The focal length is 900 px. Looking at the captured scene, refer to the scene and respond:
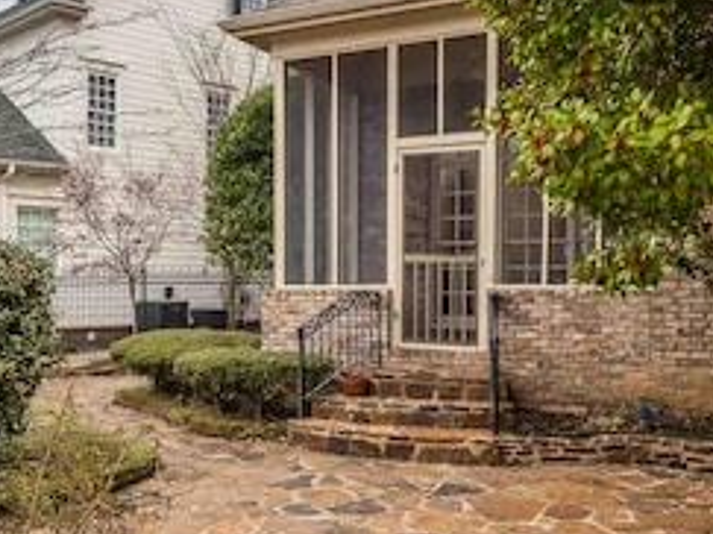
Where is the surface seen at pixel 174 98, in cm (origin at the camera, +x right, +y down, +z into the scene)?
(-364, -333, 1742)

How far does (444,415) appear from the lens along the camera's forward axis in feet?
26.4

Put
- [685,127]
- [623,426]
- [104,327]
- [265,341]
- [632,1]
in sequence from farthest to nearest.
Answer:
[104,327] → [265,341] → [623,426] → [632,1] → [685,127]

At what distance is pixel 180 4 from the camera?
17.4m

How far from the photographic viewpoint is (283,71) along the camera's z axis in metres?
9.81

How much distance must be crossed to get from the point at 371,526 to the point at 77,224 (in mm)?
11717

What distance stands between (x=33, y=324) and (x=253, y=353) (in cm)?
313

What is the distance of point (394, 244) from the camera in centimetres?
925

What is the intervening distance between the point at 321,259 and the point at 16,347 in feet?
13.6

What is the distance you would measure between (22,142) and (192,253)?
3.91 meters

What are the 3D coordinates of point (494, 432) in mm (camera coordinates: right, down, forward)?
(1129, 1403, 7798)

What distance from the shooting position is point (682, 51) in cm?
468

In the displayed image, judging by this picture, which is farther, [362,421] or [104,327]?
[104,327]

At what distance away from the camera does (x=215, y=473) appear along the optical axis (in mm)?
6980

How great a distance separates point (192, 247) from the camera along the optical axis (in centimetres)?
1737

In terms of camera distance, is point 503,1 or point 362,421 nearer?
point 503,1

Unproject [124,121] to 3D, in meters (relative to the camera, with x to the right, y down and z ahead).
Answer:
(-4.41, -2.74, 16.51)

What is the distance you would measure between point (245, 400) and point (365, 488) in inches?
102

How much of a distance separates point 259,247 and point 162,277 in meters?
3.66

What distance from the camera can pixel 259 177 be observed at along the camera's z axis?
13816 mm

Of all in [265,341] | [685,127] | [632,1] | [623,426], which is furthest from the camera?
[265,341]

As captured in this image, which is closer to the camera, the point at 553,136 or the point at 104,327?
the point at 553,136

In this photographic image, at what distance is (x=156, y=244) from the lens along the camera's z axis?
16.3 metres
